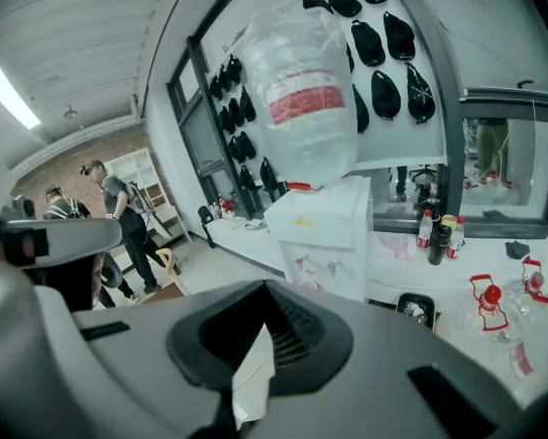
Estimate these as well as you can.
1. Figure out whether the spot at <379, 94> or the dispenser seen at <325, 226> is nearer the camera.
dispenser seen at <325, 226>
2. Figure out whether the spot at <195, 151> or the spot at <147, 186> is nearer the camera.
spot at <195, 151>
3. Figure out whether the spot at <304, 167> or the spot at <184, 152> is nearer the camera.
spot at <304, 167>
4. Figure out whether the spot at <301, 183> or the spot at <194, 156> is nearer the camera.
spot at <301, 183>
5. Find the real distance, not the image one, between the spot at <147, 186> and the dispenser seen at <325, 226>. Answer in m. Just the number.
3.136
